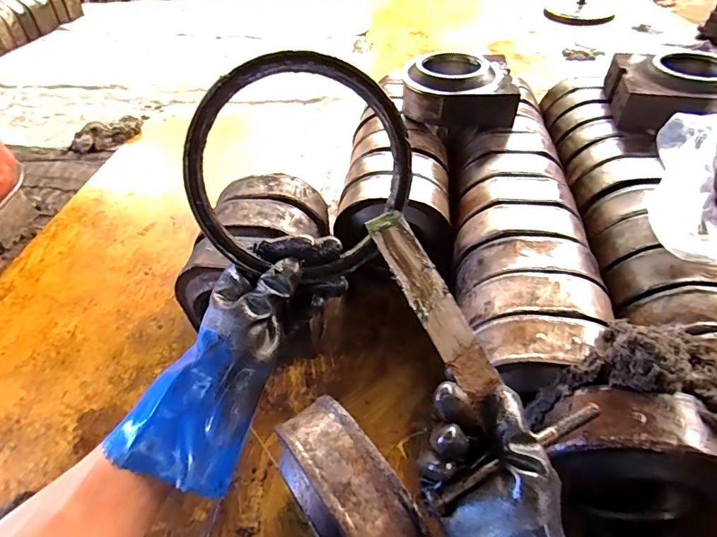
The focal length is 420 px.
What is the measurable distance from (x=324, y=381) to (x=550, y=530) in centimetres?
74.2

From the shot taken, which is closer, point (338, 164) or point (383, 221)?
point (383, 221)

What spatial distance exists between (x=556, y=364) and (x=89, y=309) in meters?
1.179

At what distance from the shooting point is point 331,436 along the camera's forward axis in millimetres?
588

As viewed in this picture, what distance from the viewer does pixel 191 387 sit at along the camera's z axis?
1.135 ft

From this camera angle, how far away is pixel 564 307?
719 millimetres

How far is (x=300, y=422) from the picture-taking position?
0.624 m

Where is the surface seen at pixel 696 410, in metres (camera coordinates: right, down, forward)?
(0.474, 0.199, 0.592)

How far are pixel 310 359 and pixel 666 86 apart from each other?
1.136 meters

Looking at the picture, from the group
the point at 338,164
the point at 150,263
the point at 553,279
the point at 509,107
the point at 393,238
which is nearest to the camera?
the point at 393,238

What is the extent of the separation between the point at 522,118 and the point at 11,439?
148.1 centimetres

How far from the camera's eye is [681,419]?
1.932ft

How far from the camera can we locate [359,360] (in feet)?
3.424

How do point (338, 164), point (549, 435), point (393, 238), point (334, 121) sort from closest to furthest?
1. point (549, 435)
2. point (393, 238)
3. point (338, 164)
4. point (334, 121)

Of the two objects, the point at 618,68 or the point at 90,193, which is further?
the point at 90,193

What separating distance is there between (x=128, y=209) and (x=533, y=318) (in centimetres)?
138.8

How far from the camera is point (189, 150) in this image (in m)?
0.344

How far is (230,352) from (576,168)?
1.067m

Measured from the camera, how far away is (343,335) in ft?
3.596

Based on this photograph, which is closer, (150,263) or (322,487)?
(322,487)

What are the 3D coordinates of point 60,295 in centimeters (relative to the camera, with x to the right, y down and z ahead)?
(-85.5, 7.8, 121.1)

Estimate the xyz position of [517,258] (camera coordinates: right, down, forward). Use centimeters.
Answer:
(30.4, -2.0, 80.8)

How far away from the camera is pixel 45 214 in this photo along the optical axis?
1.489m
